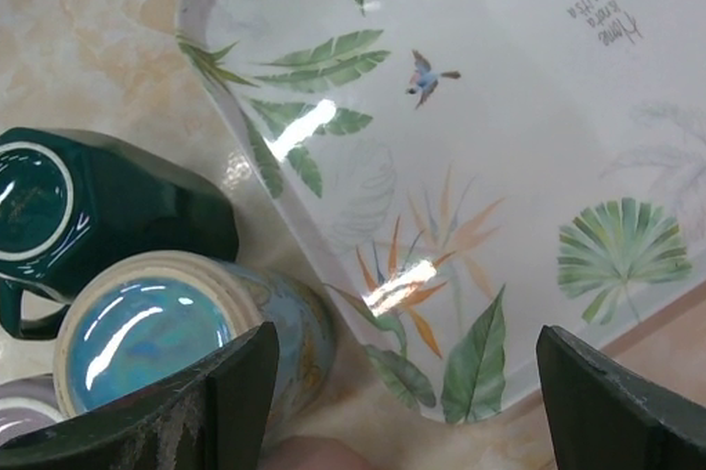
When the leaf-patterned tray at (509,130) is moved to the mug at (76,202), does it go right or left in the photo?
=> left
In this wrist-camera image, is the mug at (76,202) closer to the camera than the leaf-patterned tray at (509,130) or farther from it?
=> closer
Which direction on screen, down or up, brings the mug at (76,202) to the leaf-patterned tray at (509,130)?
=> up
